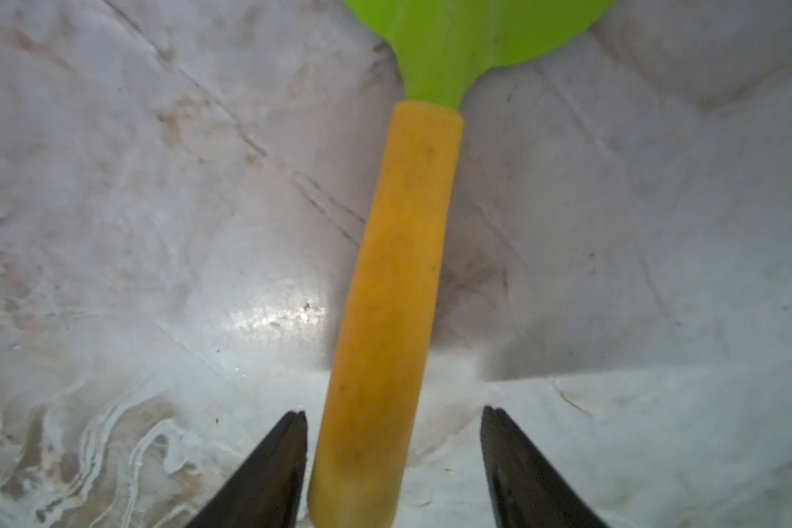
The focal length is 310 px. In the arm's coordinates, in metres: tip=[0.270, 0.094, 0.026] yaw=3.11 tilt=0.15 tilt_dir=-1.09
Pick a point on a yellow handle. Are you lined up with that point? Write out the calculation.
Yellow handle: at (339, 496)
Spot straight below the gripper: (398, 426)
Error right in the picture ≈ -0.012 m
Error up in the picture ≈ 0.002 m
Picture right, in the arm's axes = (cos(yaw), sin(yaw)) = (cos(3.11), sin(3.11)) = (-1.000, 0.032)
Picture up, in the arm's axes = (-sin(yaw), cos(yaw)) = (-0.032, -1.000)
Move = error right · picture right + error up · picture up = -0.012 · (-1.000, 0.032) + 0.002 · (-0.032, -1.000) = (0.012, -0.002) m
New position = tip + move = (0.270, 0.094) + (0.012, -0.002) = (0.282, 0.092) m
Length of the move = √(0.012² + (-0.002)²) = 0.012 m
Lined up (within 0.02 m)? 0.012 < 0.02, so yes
